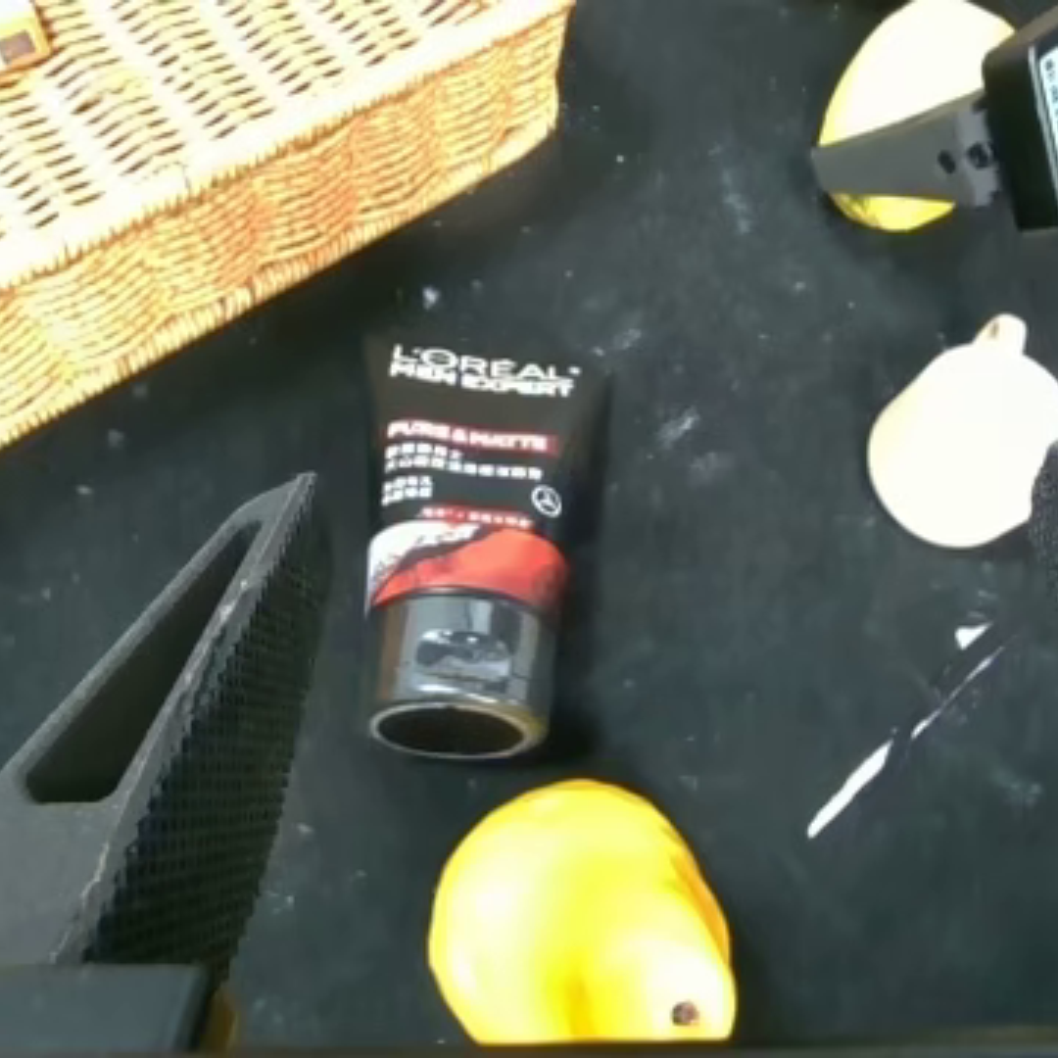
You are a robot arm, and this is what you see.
Is the tube narrow enough for fingers limited to a 0.02 m opening?
Answer:
No
Camera directions only: what left/right, up/down and forward/back move takes the bumpy yellow fruit seen at (580, 927) to the tube seen at (483, 415)? Report lengths in meters. No need to be exact. Positive means right and down and forward.
Answer:
[-0.03, -0.11, +0.08]
